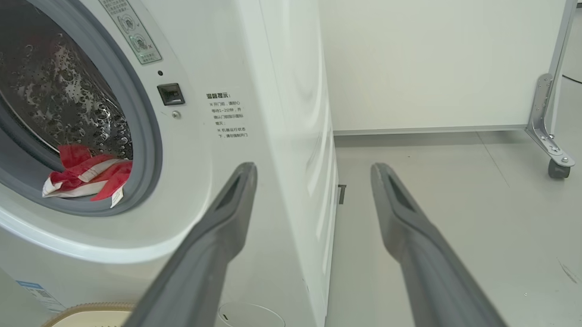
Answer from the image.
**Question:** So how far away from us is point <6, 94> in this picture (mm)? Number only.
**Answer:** 467

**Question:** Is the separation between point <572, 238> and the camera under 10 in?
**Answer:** No.

